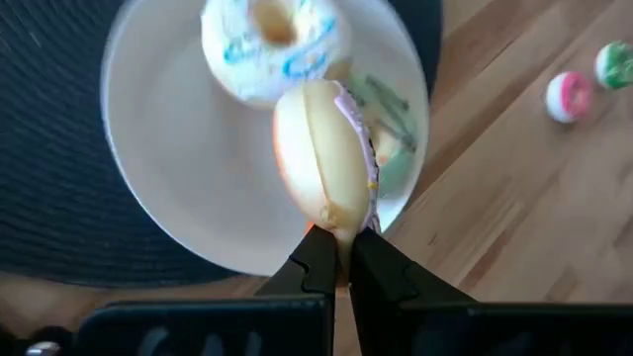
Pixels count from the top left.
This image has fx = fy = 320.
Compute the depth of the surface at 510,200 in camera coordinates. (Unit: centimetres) 31.3
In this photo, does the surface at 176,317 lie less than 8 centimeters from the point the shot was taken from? yes
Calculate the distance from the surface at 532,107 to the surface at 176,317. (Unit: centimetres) 38.6
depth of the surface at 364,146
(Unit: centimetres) 9.9
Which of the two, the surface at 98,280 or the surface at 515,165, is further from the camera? surface at 515,165
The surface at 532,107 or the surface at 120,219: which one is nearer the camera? surface at 120,219
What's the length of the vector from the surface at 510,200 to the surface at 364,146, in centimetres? 27.8
